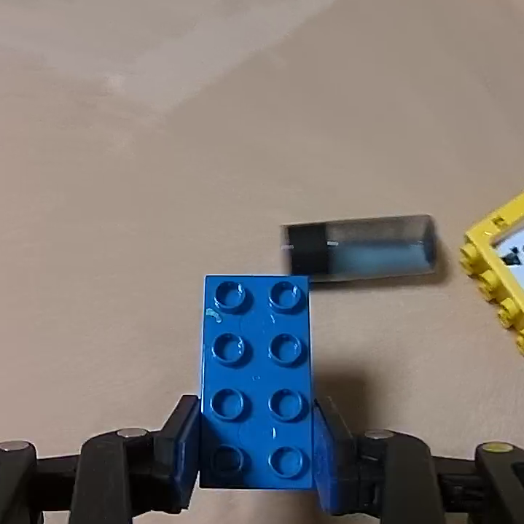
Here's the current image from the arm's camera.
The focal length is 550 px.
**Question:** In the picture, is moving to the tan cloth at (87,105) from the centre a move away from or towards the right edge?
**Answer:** Away from.

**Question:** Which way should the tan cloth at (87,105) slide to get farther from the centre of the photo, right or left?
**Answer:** Left.

